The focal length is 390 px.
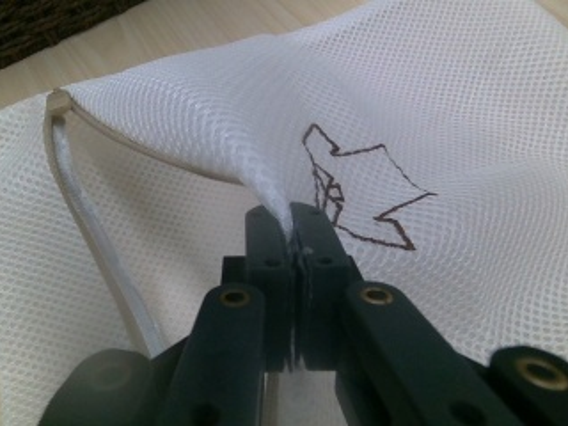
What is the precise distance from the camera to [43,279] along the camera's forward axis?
0.167m

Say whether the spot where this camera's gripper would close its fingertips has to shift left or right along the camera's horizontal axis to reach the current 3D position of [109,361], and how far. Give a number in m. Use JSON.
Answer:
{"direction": "left", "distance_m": 0.025}

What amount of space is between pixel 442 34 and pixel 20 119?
259mm

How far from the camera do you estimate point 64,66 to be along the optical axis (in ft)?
0.864

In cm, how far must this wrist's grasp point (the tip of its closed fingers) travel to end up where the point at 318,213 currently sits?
1.3

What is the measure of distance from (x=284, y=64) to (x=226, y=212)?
111 mm

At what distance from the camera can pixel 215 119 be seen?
0.145m

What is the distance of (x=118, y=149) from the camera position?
173mm

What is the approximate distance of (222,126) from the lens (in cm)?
14.3

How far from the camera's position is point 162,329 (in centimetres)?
17.7

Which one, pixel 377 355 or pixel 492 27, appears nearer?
pixel 377 355

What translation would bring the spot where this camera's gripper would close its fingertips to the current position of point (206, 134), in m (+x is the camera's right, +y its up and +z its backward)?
(-0.028, 0.036, -0.031)

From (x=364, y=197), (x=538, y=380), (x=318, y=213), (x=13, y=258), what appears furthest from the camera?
(x=364, y=197)

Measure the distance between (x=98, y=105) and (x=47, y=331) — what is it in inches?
4.12

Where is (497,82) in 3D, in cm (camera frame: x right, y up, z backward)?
(13.1, 8.0, -24.9)

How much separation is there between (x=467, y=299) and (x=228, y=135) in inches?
5.33

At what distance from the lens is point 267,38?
0.253 meters

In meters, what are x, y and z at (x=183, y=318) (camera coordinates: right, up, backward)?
(-0.047, -0.050, -0.178)

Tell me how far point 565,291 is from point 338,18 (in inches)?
8.15

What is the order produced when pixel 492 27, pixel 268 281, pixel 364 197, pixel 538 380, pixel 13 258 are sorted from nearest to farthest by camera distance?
pixel 538 380 < pixel 268 281 < pixel 13 258 < pixel 364 197 < pixel 492 27

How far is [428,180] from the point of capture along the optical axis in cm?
21.7

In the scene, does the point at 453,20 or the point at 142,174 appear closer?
the point at 142,174

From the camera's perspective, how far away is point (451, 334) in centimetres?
17.9

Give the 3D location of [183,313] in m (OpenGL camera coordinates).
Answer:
(-0.047, -0.047, -0.179)

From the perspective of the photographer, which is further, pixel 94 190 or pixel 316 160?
pixel 316 160

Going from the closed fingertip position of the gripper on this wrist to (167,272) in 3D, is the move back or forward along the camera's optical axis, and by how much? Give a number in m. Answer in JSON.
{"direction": "forward", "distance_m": 0.069}

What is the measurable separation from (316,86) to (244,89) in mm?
53
